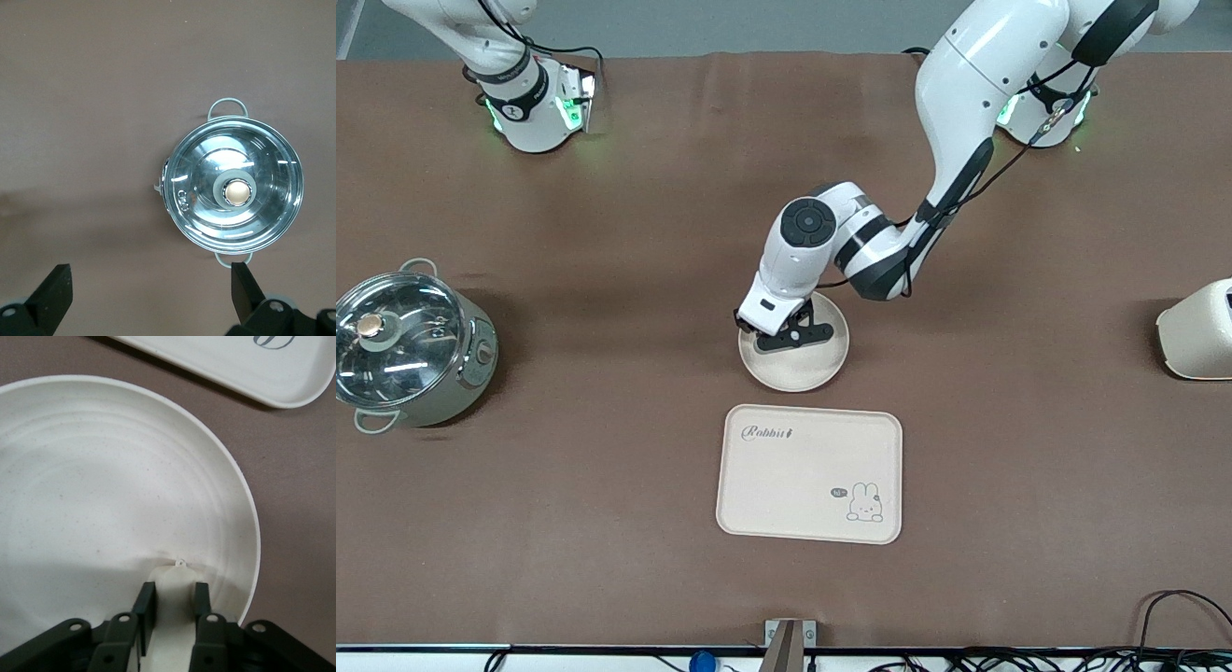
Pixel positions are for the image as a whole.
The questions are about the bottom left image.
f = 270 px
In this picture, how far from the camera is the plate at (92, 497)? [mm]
168 mm

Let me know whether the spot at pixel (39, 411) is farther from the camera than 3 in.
yes

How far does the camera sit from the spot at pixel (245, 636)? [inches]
4.3 in

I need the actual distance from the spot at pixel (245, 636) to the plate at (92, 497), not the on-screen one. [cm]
11.4 cm

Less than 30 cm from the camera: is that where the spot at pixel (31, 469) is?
yes

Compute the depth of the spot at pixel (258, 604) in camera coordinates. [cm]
19.3 cm

